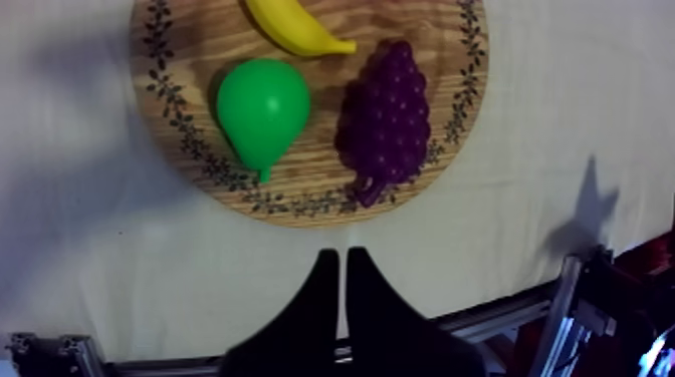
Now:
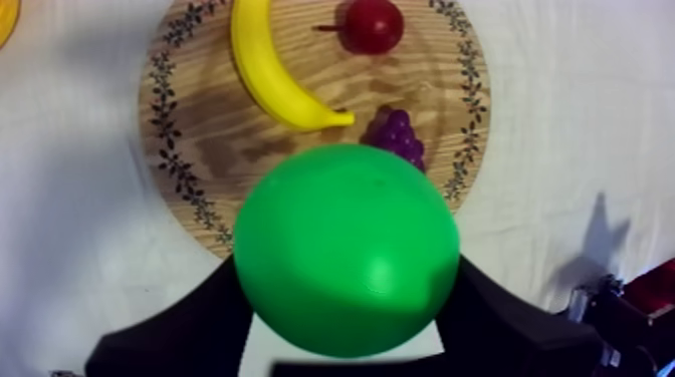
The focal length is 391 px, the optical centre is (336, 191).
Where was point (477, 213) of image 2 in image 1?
[474, 161]
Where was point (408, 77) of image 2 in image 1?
[408, 15]
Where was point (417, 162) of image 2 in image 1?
[420, 93]
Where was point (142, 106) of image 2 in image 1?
[134, 24]
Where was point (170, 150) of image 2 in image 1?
[160, 71]
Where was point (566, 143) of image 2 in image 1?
[559, 102]
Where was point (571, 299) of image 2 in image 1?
[563, 266]
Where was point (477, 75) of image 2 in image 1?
[476, 19]
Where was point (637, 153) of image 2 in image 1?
[625, 123]
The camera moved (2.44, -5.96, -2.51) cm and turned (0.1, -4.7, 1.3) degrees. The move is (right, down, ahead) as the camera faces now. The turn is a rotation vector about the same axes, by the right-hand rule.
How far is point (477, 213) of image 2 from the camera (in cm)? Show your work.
Match in image 1: (474, 161)
Lens distortion: too large to triangulate
Depth ≈ 41.4 cm
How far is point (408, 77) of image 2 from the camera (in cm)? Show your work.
Match in image 1: (408, 15)
Lens distortion: too large to triangulate
Depth ≈ 35.8 cm
